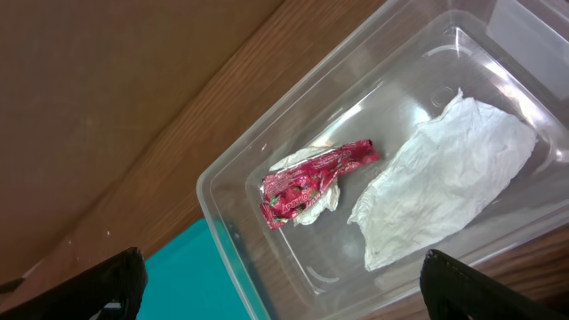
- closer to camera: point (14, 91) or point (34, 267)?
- Should be point (14, 91).
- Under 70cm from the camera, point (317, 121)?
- yes
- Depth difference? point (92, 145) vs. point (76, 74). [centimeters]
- Around 11.7cm deeper.
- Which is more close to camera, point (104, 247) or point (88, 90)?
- Pretty sure it's point (88, 90).
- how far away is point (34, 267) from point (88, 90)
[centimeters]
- About 67.3cm, straight-line.
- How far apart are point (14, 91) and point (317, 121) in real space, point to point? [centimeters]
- The distance is about 35.3cm.
